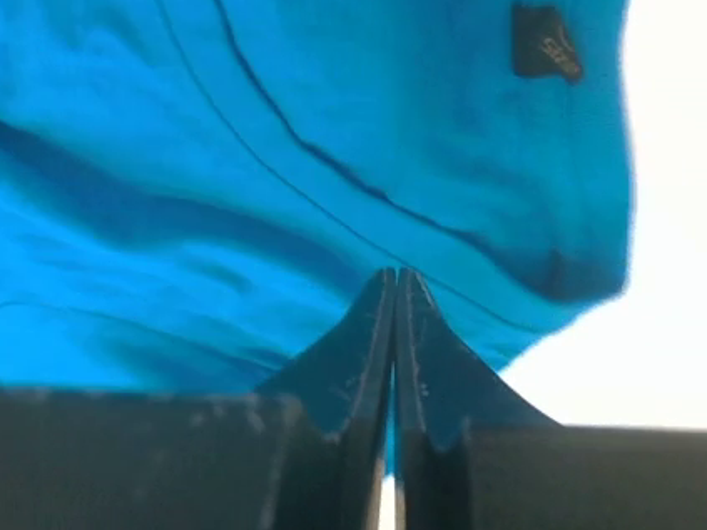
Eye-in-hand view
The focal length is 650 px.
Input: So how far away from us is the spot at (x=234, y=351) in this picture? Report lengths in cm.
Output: 25.4 cm from the camera.
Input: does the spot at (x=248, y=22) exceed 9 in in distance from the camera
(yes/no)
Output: No
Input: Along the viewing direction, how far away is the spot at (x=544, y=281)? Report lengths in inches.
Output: The spot at (x=544, y=281) sits about 7.9 in away.
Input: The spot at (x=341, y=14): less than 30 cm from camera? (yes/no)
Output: Yes
